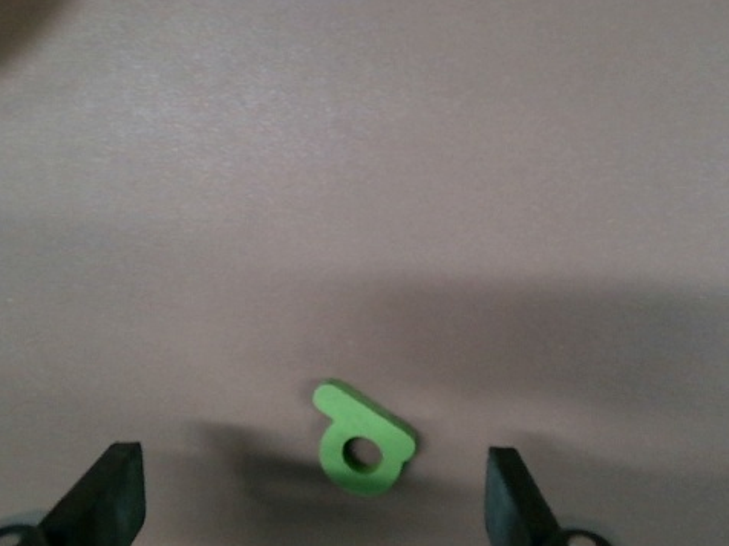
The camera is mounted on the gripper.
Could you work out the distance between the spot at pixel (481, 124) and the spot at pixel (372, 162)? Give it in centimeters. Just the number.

3.2

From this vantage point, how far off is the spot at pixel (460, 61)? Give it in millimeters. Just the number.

162

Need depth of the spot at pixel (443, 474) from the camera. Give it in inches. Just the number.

6.9

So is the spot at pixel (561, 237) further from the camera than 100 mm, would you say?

Yep.

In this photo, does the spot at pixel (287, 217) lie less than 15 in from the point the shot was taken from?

Yep.

